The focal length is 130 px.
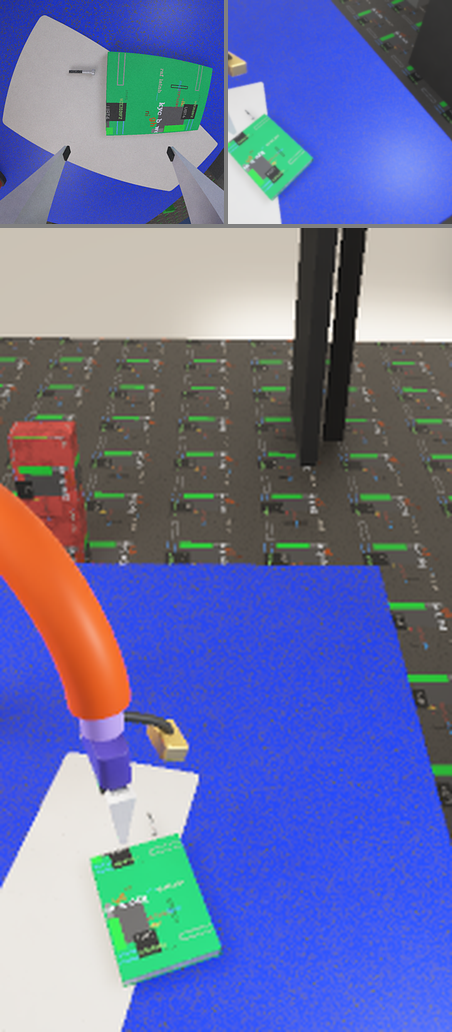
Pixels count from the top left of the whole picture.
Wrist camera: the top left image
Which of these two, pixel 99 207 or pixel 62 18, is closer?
pixel 62 18

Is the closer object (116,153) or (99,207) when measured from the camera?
(116,153)

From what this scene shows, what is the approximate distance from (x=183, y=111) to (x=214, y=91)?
104 millimetres

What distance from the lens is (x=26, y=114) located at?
0.199 metres

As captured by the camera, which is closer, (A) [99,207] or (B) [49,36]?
(B) [49,36]

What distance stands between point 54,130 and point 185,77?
244 mm

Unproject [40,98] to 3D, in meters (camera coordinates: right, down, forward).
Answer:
(-0.119, -0.023, 0.190)

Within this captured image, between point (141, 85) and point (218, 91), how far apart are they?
0.642ft

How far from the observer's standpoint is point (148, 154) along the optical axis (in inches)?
10.06

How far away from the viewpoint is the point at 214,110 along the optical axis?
9.08 inches

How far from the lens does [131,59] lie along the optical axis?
164mm

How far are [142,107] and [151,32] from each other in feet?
0.395

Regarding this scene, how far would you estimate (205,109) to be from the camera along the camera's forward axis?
227mm

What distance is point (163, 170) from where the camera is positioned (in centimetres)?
28.5

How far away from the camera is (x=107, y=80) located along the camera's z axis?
6.82 inches

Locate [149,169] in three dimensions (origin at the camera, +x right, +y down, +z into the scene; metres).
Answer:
(0.088, 0.139, 0.277)

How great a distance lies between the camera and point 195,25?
0.517ft
